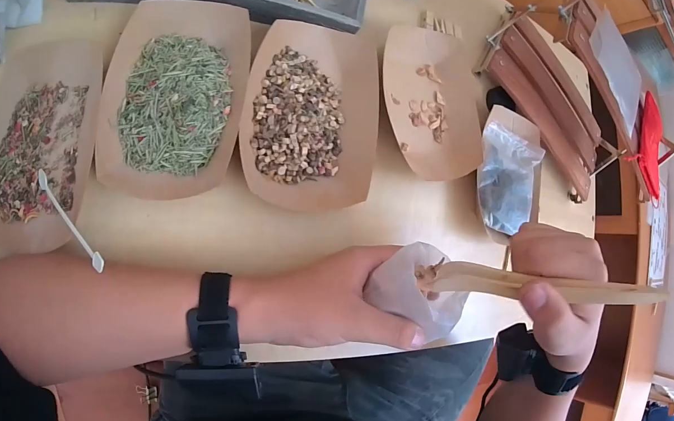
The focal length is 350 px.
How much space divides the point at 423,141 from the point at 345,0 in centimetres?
18.0

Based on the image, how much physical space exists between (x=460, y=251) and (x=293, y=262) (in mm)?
201

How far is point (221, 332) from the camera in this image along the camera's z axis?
215mm

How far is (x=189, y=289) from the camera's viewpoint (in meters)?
0.22

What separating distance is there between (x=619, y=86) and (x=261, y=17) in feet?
1.25

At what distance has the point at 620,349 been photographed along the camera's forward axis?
560 mm

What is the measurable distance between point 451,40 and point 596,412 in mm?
955

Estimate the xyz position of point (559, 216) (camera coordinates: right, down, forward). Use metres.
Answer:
(0.353, 0.006, 0.468)

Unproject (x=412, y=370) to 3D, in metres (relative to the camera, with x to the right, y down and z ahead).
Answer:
(0.123, 0.275, 0.536)

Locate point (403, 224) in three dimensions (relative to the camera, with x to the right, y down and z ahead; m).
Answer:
(0.068, 0.015, 0.349)

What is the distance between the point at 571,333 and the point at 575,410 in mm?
836

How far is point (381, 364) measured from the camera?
53.3cm

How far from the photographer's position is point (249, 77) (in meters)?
0.26

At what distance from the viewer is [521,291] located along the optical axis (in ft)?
0.60

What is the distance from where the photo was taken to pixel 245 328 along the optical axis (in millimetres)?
224

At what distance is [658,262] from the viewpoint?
23.53 inches

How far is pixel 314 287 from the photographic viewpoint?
0.24m
